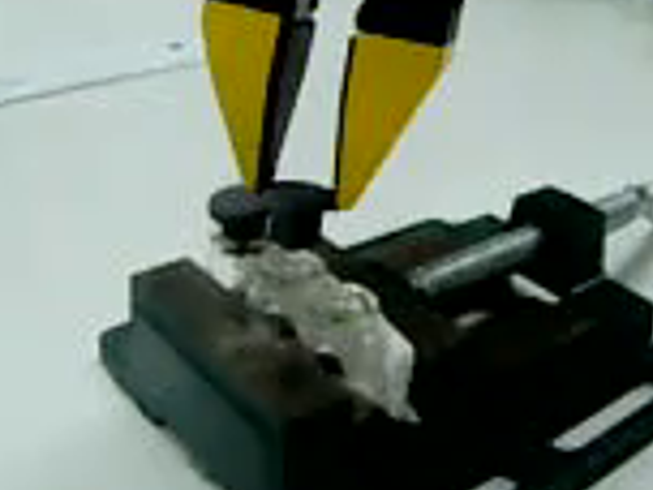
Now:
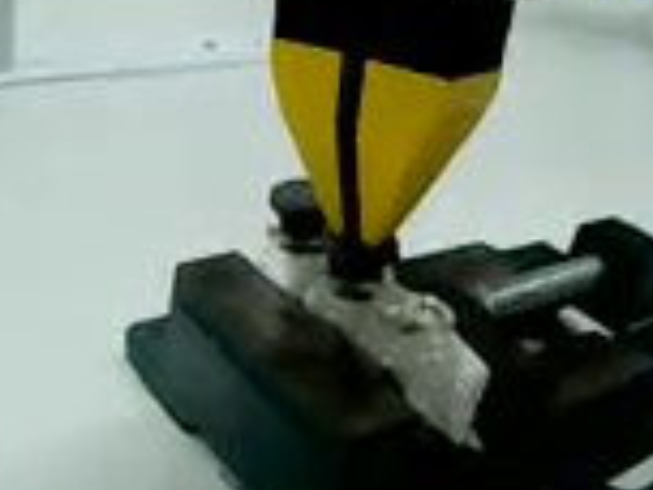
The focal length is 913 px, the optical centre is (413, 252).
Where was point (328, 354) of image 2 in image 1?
[268, 347]
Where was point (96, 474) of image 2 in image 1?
[72, 473]
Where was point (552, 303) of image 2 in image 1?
[491, 275]
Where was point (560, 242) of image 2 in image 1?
[503, 214]
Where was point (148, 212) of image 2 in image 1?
[117, 219]
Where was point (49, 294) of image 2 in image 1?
[25, 308]
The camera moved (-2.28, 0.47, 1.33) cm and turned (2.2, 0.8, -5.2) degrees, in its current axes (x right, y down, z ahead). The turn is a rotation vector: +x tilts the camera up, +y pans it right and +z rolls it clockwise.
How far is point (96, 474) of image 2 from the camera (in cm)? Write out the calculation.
Same point in image 1: (72, 473)
Lens distortion: too large to triangulate
Depth by eye ≈ 21.9 cm
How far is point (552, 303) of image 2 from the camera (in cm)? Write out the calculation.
Same point in image 1: (491, 275)
Lens distortion: small
With the camera's turn undone = (491, 275) rotated by (-2.2, -0.8, 5.2) degrees = (474, 316)
Parallax in x = 474 - 552 = -78 px
Pixels from centre = 474 - 413 = 61 px
Depth = (focal length * move right - pixels from centre * move ahead) / parallax = (913 * (-2.28) - 61 * 1.33) / (-78) = (-2081.64 - 81.13) / (-78) = -2162.77 / (-78) = 27.7 cm
